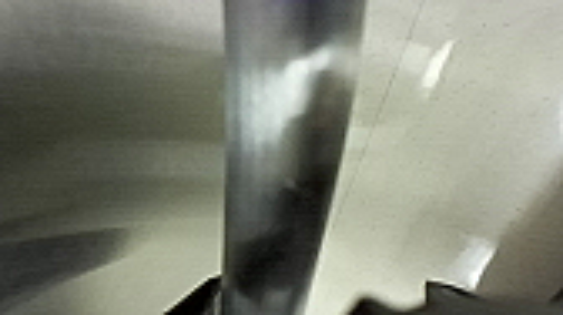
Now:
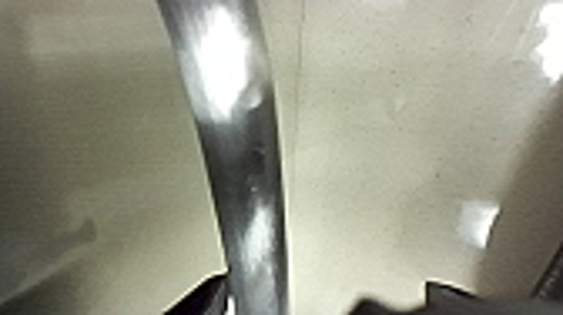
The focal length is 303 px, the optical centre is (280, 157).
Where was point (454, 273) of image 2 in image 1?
out of view
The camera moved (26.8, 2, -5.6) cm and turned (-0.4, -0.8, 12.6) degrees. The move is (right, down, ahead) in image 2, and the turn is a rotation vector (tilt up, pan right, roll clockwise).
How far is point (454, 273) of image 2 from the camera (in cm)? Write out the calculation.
In image 1: out of view, so can't triangulate
Depth: about 80.7 cm
